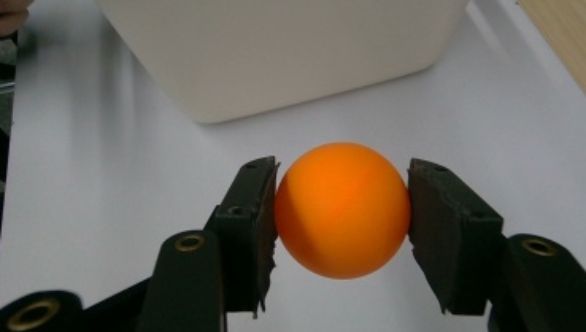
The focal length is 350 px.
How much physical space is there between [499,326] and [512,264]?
14 millimetres

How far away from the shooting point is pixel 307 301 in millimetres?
246

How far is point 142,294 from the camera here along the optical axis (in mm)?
68

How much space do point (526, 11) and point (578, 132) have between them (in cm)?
17.0

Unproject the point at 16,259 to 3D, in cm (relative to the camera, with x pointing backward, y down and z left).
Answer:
(-27.3, 7.2, 21.1)

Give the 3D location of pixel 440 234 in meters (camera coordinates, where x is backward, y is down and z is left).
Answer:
(-0.078, 0.016, -0.034)

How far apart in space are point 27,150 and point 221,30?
230 millimetres

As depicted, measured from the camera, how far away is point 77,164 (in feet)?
0.991

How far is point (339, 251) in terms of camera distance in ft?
0.278

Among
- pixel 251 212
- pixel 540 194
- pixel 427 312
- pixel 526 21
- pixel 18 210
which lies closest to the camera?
pixel 251 212

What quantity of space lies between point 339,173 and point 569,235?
0.262 meters

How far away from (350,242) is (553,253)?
4.1 cm

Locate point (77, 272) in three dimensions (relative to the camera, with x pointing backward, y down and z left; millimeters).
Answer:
(-266, 80, 162)

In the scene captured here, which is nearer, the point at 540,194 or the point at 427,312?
the point at 427,312

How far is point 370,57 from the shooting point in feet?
0.864

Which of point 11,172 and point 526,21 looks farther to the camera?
point 526,21

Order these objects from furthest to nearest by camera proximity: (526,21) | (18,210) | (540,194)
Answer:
(526,21), (18,210), (540,194)

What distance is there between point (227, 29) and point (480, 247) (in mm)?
180

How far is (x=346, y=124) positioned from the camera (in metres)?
0.298

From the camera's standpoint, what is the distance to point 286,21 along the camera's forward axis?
0.207 metres

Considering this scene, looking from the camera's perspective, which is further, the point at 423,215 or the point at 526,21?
the point at 526,21

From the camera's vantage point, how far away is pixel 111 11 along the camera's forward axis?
0.180m

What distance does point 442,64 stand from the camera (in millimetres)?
317
